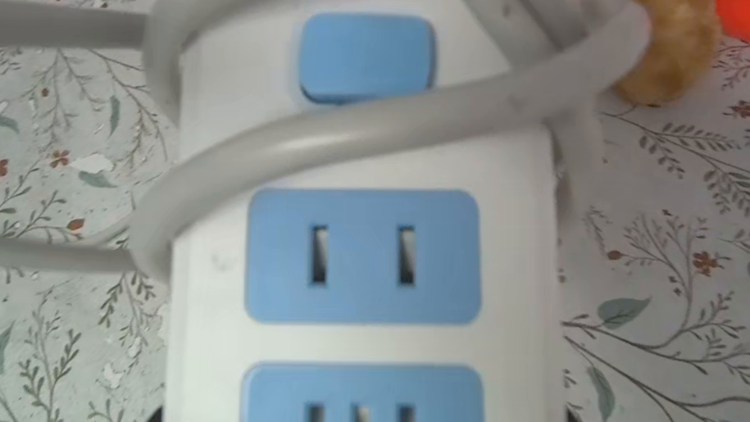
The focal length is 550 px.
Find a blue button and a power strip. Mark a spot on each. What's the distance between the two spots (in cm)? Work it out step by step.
Blue button: pixel (365, 55), depth ≈ 7.9 cm
Power strip: pixel (365, 420), depth ≈ 7.3 cm
Gap in the image plane ≈ 4.6 cm
Depth gap = 7.9 - 7.3 = 0.6 cm
Distance = √(gap in the image plane² + depth gap²) = √(4.6² + 0.6²) = 4.6 cm
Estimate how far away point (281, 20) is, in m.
0.08
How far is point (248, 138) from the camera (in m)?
0.07
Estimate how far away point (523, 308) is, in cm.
7.6
